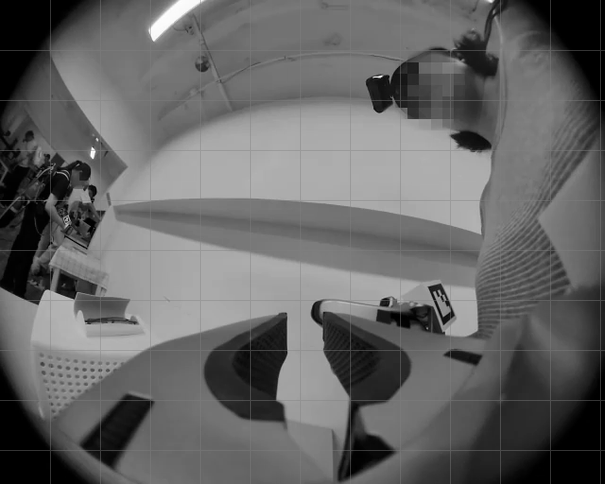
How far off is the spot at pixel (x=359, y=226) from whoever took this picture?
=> The camera is separated from the spot at pixel (x=359, y=226) by 49.2 cm.
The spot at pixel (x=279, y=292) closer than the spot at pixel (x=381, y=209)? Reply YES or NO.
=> NO
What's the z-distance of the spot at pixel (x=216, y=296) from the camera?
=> Relative to the camera, the spot at pixel (x=216, y=296) sits at a depth of 51.4 cm.
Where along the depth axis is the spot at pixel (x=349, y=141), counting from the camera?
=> The depth of the spot at pixel (x=349, y=141) is 59.9 cm.
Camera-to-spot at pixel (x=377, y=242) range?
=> In this image, the depth of the spot at pixel (x=377, y=242) is roughly 50.8 cm.
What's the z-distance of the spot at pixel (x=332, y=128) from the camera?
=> From where the picture was taken, the spot at pixel (x=332, y=128) is about 69.7 cm away.
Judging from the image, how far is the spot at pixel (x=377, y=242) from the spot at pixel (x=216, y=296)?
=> distance from the spot at pixel (x=377, y=242) to the spot at pixel (x=216, y=296) is roughly 67.9 cm
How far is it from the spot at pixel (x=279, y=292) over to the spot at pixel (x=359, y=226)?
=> The straight-line distance between the spot at pixel (x=279, y=292) and the spot at pixel (x=359, y=226) is 37.2 cm.
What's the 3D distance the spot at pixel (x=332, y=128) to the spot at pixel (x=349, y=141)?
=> Taking depth into account, the spot at pixel (x=332, y=128) and the spot at pixel (x=349, y=141) are 20.5 cm apart.
